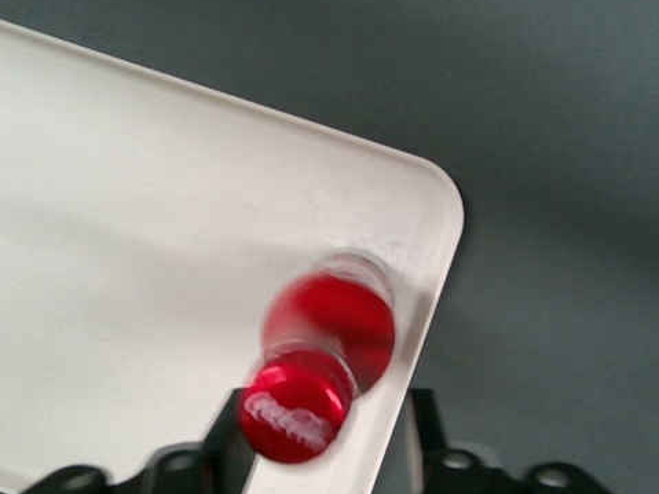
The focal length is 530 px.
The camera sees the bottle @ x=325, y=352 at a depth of 132 millimetres.
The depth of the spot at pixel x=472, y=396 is 313 millimetres.
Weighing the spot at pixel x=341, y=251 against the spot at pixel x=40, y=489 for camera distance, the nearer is the spot at pixel x=40, y=489.
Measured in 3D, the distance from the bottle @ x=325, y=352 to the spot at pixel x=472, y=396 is 210 millimetres.
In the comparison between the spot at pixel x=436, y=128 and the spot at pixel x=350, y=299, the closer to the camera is the spot at pixel x=350, y=299.
